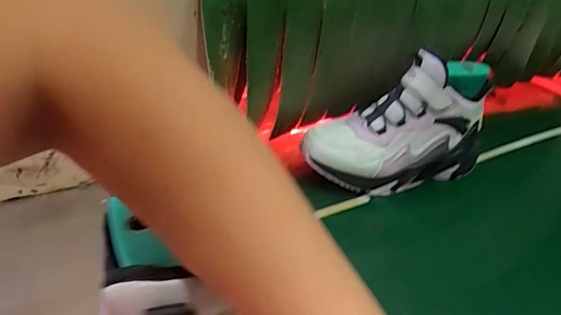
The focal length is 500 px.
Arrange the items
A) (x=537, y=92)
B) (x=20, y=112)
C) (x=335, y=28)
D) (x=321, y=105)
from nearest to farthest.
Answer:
1. (x=20, y=112)
2. (x=335, y=28)
3. (x=321, y=105)
4. (x=537, y=92)

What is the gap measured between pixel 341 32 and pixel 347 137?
0.129 metres

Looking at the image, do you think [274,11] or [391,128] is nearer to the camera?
[274,11]

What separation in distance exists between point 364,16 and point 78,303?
0.451m

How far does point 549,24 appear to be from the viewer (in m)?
0.815

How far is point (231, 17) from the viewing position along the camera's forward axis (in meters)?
0.517

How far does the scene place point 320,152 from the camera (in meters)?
0.606

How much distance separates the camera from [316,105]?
66.6 cm

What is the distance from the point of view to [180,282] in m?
0.202

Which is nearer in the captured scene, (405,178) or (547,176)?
(405,178)

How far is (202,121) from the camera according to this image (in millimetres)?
190

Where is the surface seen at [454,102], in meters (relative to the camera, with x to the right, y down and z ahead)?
(0.217, -0.069, 0.622)

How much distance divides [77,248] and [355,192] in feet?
1.056

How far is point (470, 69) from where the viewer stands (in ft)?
2.008

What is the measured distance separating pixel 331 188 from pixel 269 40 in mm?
191

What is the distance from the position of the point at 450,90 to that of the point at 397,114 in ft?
0.241

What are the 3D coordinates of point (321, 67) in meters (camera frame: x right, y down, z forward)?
(0.051, -0.113, 0.623)

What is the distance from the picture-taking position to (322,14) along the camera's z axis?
1.883 ft

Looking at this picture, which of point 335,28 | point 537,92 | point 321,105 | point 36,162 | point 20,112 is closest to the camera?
point 20,112

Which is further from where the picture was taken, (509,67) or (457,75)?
(509,67)

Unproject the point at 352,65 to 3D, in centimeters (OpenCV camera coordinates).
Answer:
(9.5, -12.0, 65.1)

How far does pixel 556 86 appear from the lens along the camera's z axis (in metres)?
0.968

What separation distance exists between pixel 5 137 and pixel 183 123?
7.0cm
